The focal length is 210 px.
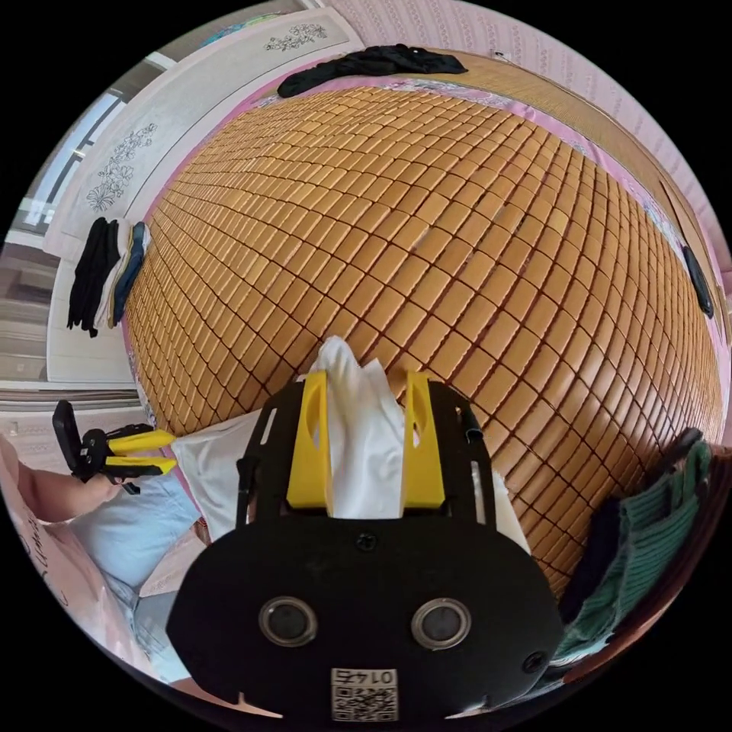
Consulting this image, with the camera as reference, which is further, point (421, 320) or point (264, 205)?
point (264, 205)

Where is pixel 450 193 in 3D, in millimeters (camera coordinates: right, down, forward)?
(89, -185, 163)

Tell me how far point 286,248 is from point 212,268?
0.138 meters

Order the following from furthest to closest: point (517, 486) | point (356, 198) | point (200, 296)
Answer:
point (200, 296) > point (356, 198) > point (517, 486)

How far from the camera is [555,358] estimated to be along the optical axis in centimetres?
13.7

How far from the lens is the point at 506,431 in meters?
0.149

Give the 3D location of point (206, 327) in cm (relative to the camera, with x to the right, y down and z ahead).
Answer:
(-21.3, -6.3, 24.0)

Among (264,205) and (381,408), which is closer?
(381,408)

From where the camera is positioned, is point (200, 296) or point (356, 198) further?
point (200, 296)

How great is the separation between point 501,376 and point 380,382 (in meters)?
0.100

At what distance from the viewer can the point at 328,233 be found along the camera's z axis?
202 millimetres

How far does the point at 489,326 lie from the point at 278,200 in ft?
0.998

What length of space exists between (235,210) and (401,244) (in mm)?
285

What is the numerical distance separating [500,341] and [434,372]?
6.2cm

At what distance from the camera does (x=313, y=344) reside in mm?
202

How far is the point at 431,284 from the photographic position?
172 millimetres

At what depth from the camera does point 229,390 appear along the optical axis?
0.740 ft

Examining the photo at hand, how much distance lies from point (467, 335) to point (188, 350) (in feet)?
1.150

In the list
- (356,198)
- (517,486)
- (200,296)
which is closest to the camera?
(517,486)

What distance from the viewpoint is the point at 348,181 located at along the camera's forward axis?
0.197 meters

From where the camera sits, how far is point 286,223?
0.710 feet

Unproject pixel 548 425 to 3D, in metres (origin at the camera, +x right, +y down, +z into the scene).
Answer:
(0.157, 0.043, 0.138)

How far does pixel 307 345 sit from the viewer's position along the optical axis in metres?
0.203
